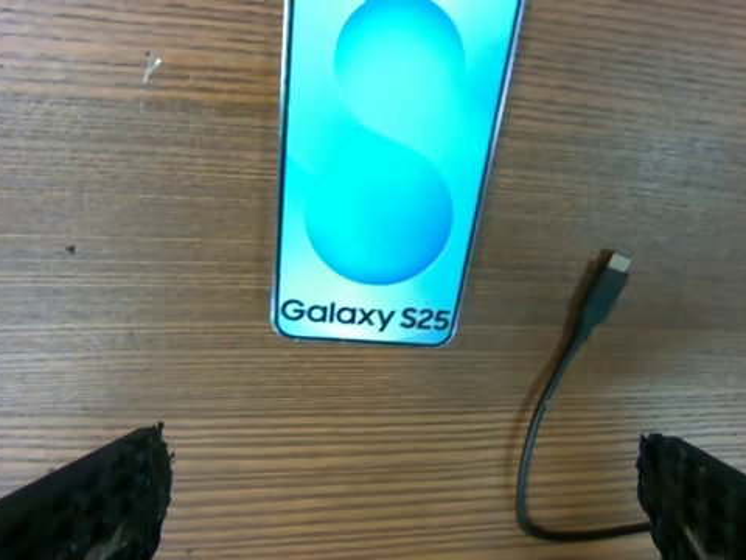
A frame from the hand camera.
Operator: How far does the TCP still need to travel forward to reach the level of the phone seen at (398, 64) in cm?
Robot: 9.8 centimetres
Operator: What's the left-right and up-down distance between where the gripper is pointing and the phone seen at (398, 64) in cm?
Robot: left 0.4 centimetres; up 6.4 centimetres
